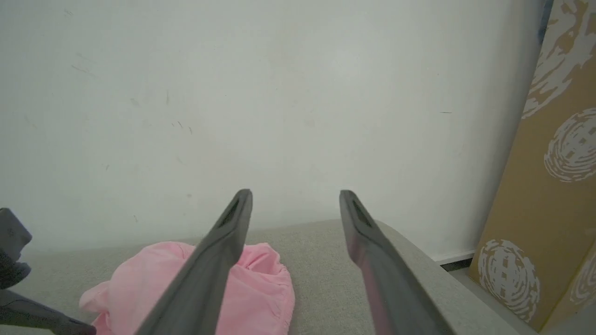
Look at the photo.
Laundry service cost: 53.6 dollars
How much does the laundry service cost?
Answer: The laundry service costs 53.6 dollars.
i need the depth for the point at column 119, row 179
[millimetres]
Answer: 474
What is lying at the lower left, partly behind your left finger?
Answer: A crumpled pink cloth
What is the direct line distance between the point at column 119, row 179 and the point near column 267, row 288? [millimetres]
Answer: 421
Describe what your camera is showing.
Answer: My two gripper fingers reach over a grey surface with a crumpled pink cloth on it, in front of a scuffed pale wall, with a brown panel with white patterns standing on the right.
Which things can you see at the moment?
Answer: I can see a pink cloth, a grey surface, a pale wall, a brown patterned panel, a black object at the left edge and my gripper fingers.
Which one is more distant from the lens: the white wall near column 279, row 92 or the point near column 267, row 288?
Answer: white wall
Depth reading at the point at column 54, row 279? [millimetres]
Answer: 320
